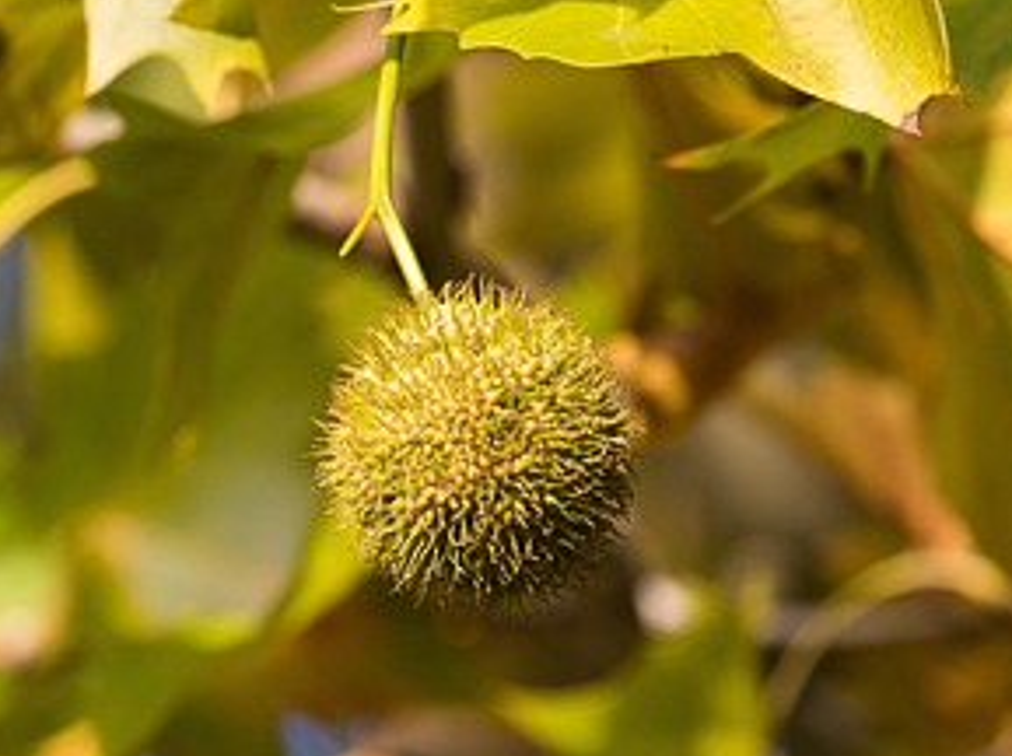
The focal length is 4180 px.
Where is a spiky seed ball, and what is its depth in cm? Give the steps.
Location: (477, 449)
Endpoints: (442, 292), (516, 607)
Apparent size = √((516 - 442)² + (607 - 292)²) = 324 px
Actual size ≈ 3.0 cm
Distance = focal length × actual size / apparent size = 4180 × 3.0 / 324 = 38.7 cm
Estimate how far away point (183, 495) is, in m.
0.590
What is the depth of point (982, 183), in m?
0.496
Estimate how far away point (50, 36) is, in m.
0.439
